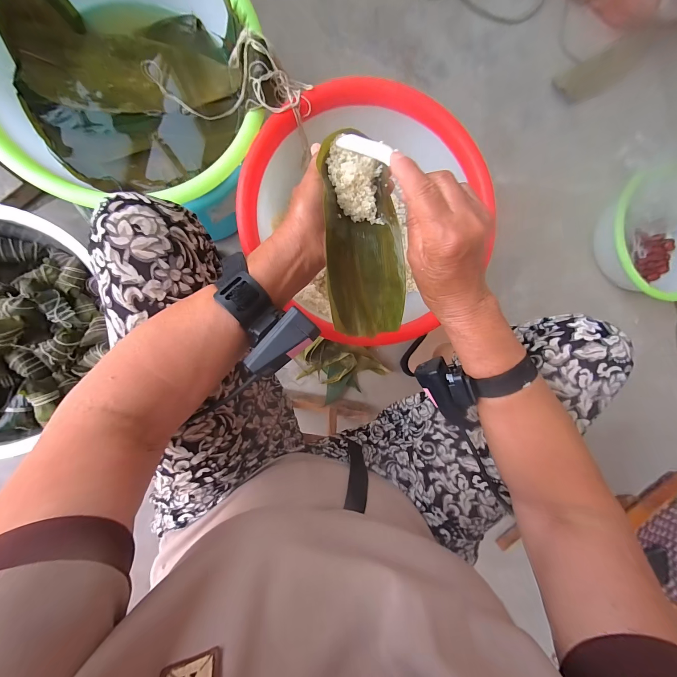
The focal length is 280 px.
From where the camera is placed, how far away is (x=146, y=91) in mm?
436

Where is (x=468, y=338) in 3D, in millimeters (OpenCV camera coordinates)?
(121, 0, 264)

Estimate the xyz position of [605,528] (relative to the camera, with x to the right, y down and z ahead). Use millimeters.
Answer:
(216, 153, 230)

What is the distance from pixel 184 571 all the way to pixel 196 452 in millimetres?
144

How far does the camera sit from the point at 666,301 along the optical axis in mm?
1000

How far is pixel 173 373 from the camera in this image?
21.8cm

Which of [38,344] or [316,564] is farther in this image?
[38,344]

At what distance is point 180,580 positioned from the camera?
160 millimetres

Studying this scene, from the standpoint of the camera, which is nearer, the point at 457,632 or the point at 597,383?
the point at 457,632

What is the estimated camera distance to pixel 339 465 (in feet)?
1.077

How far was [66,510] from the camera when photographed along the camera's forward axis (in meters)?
0.148

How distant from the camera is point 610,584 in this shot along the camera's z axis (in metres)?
0.202

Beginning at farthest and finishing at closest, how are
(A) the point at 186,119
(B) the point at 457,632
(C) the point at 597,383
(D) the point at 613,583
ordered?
(A) the point at 186,119 → (C) the point at 597,383 → (D) the point at 613,583 → (B) the point at 457,632

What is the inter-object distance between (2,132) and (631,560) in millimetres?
774

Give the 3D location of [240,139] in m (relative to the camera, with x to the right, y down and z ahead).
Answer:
(-0.134, -0.271, 0.387)

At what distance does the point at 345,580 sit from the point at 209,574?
8.3 centimetres

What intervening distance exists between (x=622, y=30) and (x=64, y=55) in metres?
1.517

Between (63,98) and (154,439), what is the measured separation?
1.723ft

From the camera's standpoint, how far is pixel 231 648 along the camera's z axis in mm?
139

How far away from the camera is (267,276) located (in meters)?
0.259

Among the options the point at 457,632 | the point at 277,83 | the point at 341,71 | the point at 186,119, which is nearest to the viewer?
the point at 457,632

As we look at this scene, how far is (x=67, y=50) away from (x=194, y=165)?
24.1cm

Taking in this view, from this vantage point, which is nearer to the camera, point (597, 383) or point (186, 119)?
point (597, 383)
